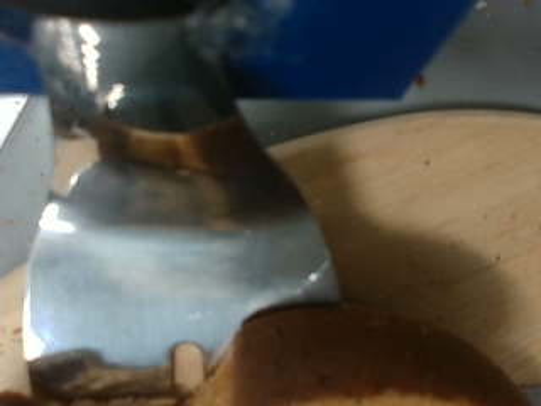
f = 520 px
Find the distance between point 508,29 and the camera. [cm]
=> 10.6 centimetres
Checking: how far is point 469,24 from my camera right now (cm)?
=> 10.5 centimetres
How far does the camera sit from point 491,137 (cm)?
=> 9.5 centimetres
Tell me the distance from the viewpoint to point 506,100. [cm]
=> 10.9 centimetres
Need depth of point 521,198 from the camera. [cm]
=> 9.9 centimetres
